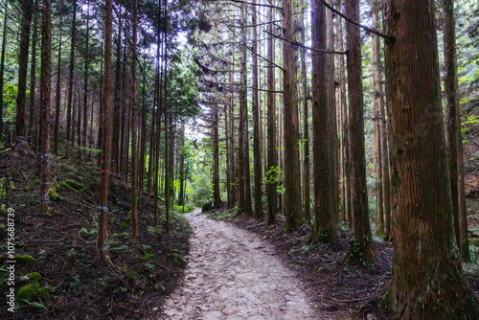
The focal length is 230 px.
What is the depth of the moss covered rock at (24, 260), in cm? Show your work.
Edges: (13, 259), (35, 259)
Actual size ≈ 33.6 cm
Size in pixels = 35 - 13 = 22 px
Depth = focal length · actual size / size in pixels = 230 · 33.6 / 22 = 351.3 cm
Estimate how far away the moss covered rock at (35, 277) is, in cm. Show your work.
Edges: (27, 276), (41, 276)
Actual size ≈ 20.3 cm
Size in pixels = 41 - 27 = 14 px
Depth = focal length · actual size / size in pixels = 230 · 20.3 / 14 = 333.5 cm
